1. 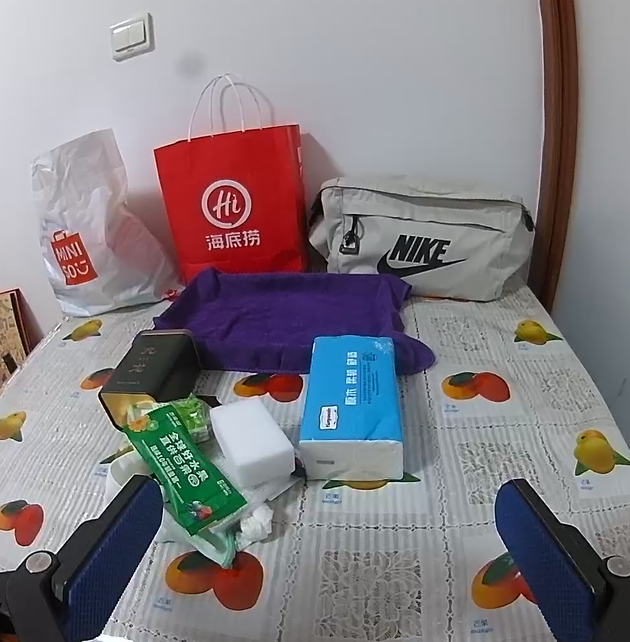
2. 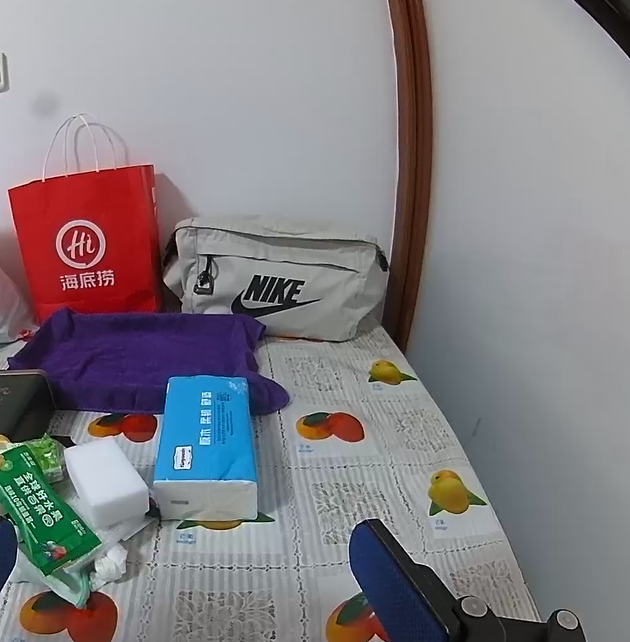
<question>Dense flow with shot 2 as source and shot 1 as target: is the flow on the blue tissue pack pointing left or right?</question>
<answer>right</answer>
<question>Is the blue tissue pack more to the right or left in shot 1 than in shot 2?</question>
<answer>right</answer>
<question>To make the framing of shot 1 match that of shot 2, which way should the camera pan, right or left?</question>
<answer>right</answer>
